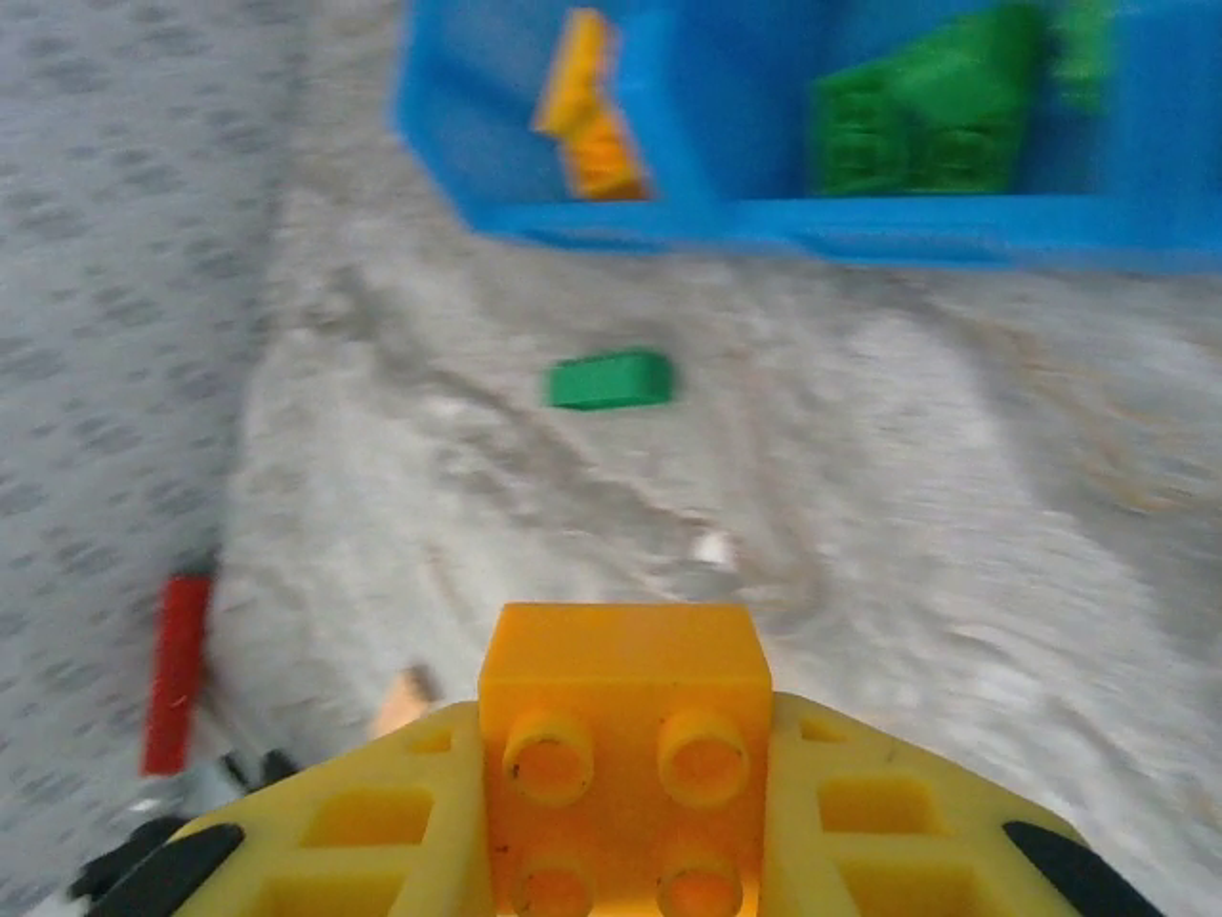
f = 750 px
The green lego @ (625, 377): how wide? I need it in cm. 2.6
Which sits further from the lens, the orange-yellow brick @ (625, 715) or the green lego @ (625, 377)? green lego
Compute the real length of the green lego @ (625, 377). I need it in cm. 6.5
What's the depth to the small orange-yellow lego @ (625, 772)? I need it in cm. 7.9
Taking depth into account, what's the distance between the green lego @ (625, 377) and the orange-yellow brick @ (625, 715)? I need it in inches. 11.2
